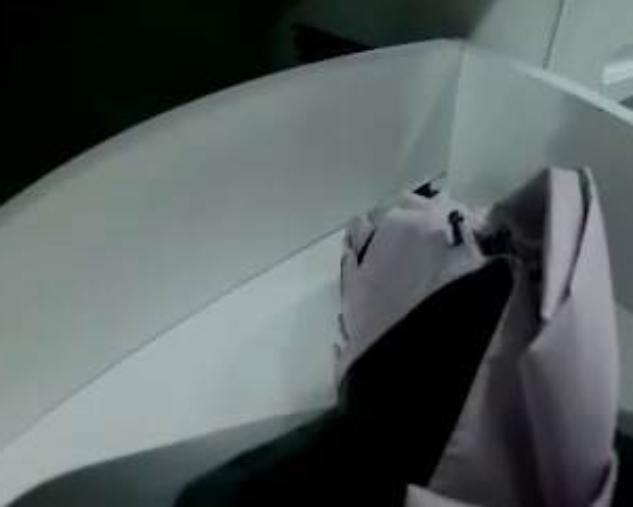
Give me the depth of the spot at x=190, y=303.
Approximately 13.7 centimeters
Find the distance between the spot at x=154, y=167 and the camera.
Approximately 10.4 centimeters
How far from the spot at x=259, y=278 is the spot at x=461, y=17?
Approximately 16.6 centimeters
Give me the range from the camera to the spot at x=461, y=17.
Approximately 13.4 centimeters
